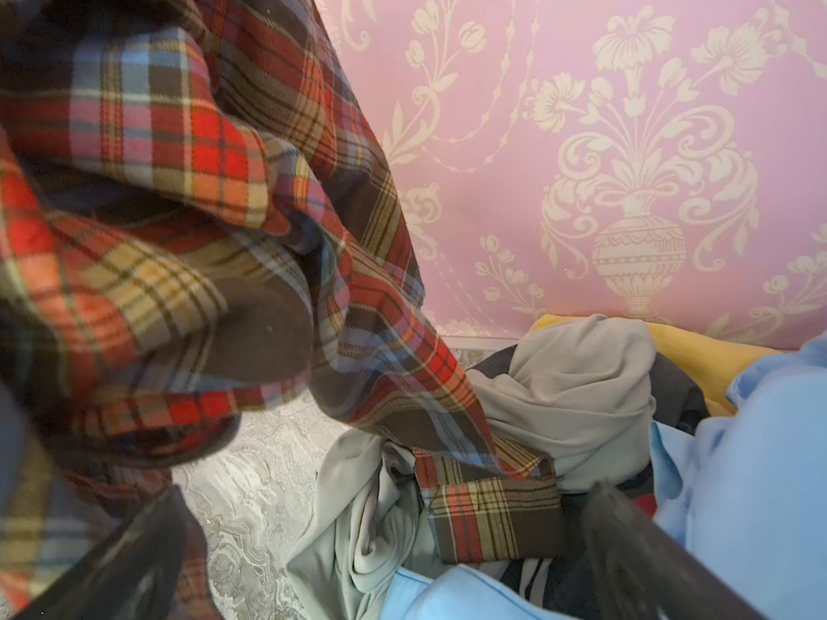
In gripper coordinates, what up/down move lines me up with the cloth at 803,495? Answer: The TCP, moving up or down in the gripper's own frame to center on the cloth at 803,495, needs to go 7.9 centimetres down.
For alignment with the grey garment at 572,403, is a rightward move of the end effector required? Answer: Yes.
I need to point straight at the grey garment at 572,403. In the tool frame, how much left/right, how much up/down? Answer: To center the grey garment at 572,403 on the tool axis, the gripper moves 15.0 centimetres right and 13.4 centimetres down.
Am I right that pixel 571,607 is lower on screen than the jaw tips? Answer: Yes.
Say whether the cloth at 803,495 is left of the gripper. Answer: No.
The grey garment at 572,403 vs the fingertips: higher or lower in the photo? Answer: The grey garment at 572,403 is higher in the photo.
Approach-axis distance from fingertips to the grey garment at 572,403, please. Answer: The forward offset of the grey garment at 572,403 from the gripper's fingertips along the tool axis is 17.2 centimetres.
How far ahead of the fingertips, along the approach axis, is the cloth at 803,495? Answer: The fingertips would come level with the cloth at 803,495 after a forward move of 5.8 centimetres.
